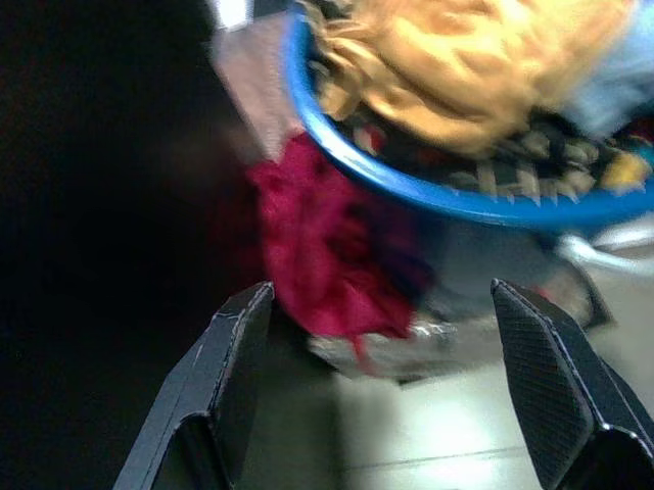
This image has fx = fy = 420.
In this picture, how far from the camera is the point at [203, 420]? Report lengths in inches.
Around 2.7 inches

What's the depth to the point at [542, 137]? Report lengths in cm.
Around 28.7 centimetres

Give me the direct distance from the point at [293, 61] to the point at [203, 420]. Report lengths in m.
Around 0.279 metres

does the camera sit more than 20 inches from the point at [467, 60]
Nope

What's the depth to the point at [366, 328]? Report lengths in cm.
Around 47.7 centimetres

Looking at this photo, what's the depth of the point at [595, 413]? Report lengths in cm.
Around 6.9 centimetres

